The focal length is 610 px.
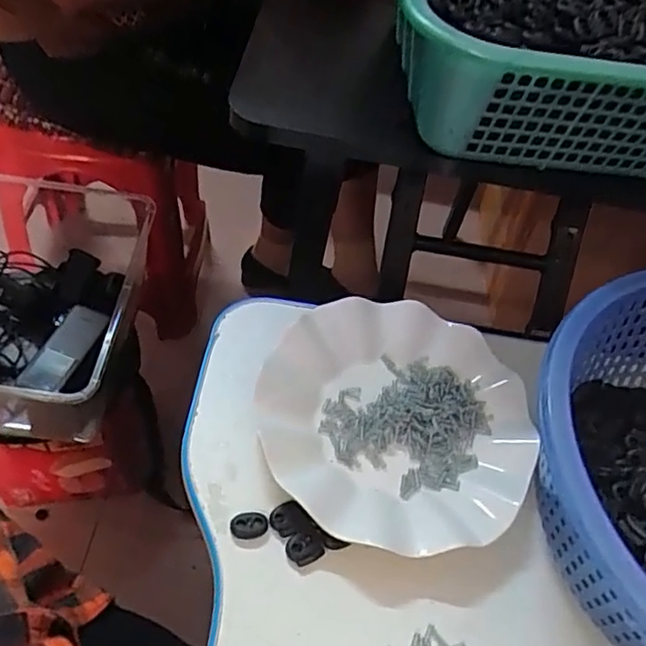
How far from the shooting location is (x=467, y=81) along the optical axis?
1.317 ft

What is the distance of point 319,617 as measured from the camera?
339 mm

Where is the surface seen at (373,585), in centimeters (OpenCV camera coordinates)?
(2.9, 15.1, 35.3)

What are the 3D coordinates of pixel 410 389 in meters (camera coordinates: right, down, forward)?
(0.062, 0.047, 0.433)

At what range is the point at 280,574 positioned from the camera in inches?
13.76

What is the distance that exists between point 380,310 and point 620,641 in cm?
25.3

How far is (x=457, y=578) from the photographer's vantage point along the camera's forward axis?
35.4 centimetres

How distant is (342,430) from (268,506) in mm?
72

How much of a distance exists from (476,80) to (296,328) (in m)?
0.205

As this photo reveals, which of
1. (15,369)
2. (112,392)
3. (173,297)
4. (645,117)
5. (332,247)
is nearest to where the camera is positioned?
(645,117)

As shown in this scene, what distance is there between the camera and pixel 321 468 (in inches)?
15.33

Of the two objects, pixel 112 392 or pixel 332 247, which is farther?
pixel 332 247

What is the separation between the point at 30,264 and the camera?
2.735 ft

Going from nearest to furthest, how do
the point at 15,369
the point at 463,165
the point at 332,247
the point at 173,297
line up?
1. the point at 463,165
2. the point at 15,369
3. the point at 332,247
4. the point at 173,297

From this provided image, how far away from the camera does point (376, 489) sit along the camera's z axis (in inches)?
15.24

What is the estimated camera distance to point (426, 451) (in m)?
0.407

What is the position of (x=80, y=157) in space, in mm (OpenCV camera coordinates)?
(-364, -249, 919)

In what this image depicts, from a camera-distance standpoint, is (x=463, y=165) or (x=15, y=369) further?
(x=15, y=369)

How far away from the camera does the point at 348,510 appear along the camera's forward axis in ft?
1.224

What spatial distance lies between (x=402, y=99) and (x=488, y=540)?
34.5 cm

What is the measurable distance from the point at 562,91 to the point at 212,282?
1.018m

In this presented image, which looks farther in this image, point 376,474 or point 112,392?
point 112,392

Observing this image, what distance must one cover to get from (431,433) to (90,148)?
2.363ft
